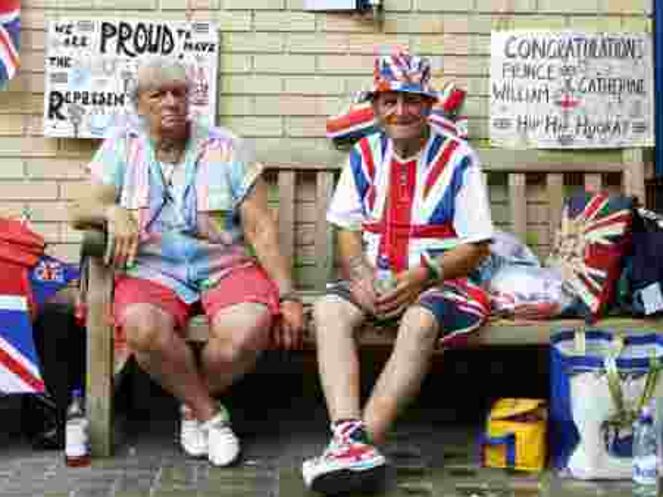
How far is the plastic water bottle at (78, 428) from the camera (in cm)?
437.5
